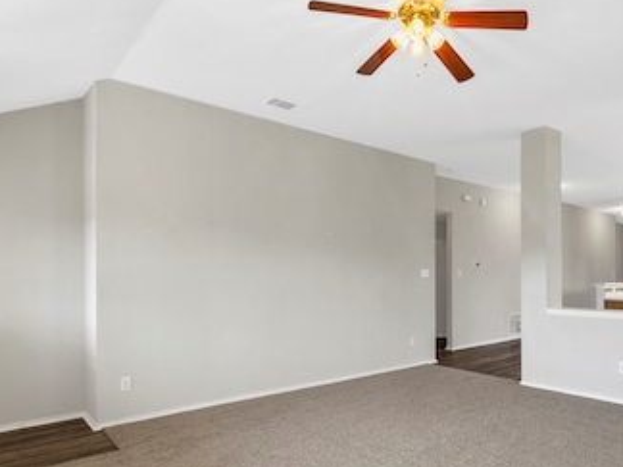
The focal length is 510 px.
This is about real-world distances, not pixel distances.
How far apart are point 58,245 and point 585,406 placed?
4.61m

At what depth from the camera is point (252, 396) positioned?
4.89 meters

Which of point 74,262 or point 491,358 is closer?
point 74,262

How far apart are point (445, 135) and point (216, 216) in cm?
243

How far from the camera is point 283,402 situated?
470 centimetres

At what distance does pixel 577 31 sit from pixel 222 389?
3.99 metres

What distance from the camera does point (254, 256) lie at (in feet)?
16.5

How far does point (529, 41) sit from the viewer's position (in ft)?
10.1

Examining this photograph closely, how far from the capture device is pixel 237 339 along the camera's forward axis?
488cm

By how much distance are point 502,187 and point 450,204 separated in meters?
1.24

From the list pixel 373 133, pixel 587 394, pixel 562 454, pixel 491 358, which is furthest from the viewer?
pixel 491 358

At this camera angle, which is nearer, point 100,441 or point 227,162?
point 100,441

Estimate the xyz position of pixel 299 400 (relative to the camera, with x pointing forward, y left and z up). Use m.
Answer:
(4.74, 0.08, -1.54)

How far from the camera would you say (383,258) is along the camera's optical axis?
598 centimetres

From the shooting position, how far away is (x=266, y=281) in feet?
16.7

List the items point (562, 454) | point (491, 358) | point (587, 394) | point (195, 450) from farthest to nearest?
point (491, 358)
point (587, 394)
point (195, 450)
point (562, 454)

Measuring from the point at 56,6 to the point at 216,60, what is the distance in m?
1.14

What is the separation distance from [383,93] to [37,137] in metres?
2.81

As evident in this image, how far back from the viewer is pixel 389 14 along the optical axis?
2425 millimetres

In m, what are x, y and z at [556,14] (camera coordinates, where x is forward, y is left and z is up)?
(2.73, -1.38, 1.23)

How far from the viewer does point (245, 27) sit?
10.8ft

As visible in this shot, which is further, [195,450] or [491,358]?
[491,358]

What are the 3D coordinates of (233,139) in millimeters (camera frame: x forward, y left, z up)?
(4980, 652, 850)
